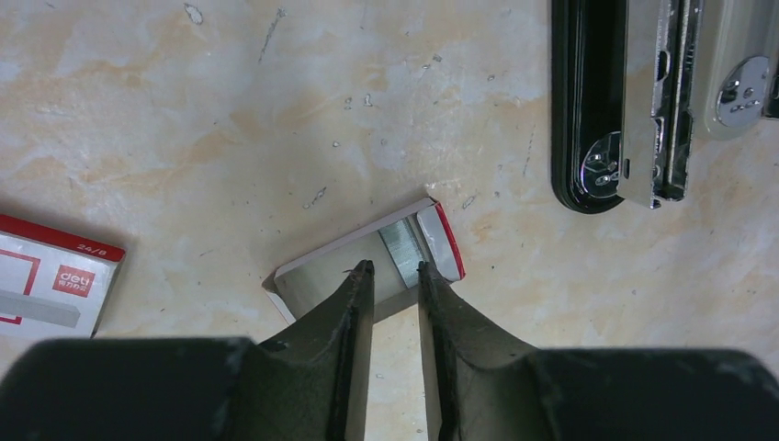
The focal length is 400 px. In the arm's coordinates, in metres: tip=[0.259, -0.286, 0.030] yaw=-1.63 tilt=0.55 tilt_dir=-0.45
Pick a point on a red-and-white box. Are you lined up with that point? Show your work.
Red-and-white box: at (58, 265)
Going straight down, the gripper lands at: (388, 255)
Gap right in the picture ≈ -0.111 m
Gap up in the picture ≈ 0.011 m (measured parallel to the ground, though from here the point appears below the landing spot)
Picture right, in the arm's axes = (cos(yaw), sin(yaw)) = (cos(-1.63), sin(-1.63)) = (-0.059, -0.998)
Picture up, in the arm's axes = (-sin(yaw), cos(yaw)) = (0.998, -0.059)
Move = gap right × picture right + gap up × picture up = -0.111 × (-0.059, -0.998) + 0.011 × (0.998, -0.059) = (0.018, 0.110) m
New position = tip + move = (0.259, -0.286) + (0.018, 0.110) = (0.277, -0.176) m
Distance to move = √(0.018² + 0.110²) = 0.111 m
Lined up (within 0.02 m)? 0.111 ≥ 0.02, so no
